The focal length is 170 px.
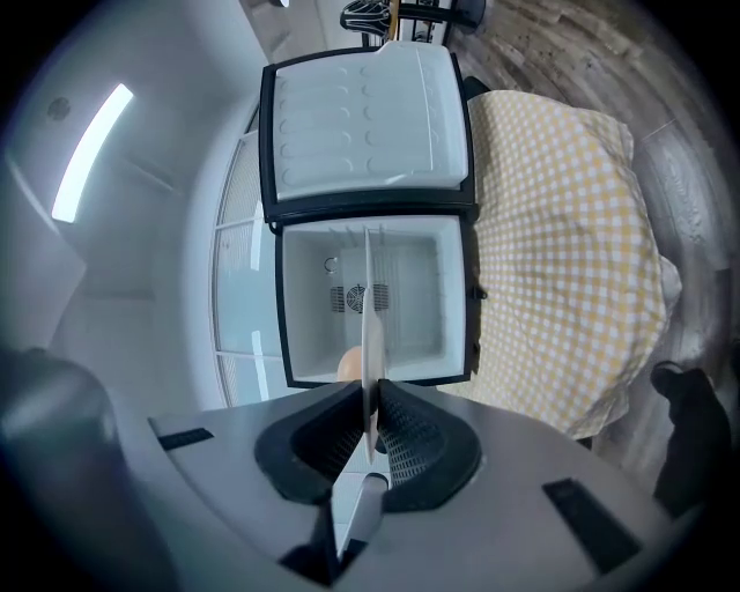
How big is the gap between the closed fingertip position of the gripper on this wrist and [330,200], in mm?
335

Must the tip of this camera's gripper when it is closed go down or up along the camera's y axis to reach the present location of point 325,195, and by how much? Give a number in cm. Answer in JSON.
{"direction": "up", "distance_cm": 25.8}

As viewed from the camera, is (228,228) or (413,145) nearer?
(413,145)

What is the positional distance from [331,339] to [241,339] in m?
1.114

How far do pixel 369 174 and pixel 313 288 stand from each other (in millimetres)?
354

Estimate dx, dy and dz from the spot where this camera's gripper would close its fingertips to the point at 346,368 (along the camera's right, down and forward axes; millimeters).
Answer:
(-16, 10, 42)

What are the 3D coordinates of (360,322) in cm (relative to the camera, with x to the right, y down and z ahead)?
(-4.1, 8.2, 59.0)

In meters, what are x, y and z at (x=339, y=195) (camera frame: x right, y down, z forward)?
(-0.065, -0.203, 0.315)

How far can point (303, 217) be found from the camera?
36.3 centimetres

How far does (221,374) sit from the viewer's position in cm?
118.7

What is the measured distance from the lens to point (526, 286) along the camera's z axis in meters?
0.232

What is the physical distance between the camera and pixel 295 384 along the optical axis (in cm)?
39.4

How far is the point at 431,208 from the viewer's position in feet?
1.172

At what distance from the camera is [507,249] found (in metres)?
0.272

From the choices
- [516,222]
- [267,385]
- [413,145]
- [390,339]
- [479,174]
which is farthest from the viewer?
[267,385]

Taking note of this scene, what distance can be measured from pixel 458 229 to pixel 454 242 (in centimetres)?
3.1

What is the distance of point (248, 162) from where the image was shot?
121.3 centimetres

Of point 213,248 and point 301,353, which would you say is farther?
point 213,248

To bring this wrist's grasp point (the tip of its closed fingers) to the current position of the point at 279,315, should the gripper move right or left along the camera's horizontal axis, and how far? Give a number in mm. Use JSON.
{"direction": "left", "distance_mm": 215}

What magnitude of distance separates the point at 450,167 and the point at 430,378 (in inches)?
17.66

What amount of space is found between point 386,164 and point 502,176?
22.2 cm

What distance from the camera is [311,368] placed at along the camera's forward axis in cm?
43.8

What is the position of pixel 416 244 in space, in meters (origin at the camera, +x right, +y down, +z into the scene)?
(0.148, -0.178, 0.557)

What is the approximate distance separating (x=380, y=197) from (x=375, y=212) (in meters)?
0.051

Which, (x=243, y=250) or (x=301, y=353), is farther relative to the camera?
(x=243, y=250)

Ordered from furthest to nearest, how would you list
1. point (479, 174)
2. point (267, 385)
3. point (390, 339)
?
1. point (267, 385)
2. point (390, 339)
3. point (479, 174)

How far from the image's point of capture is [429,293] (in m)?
0.570
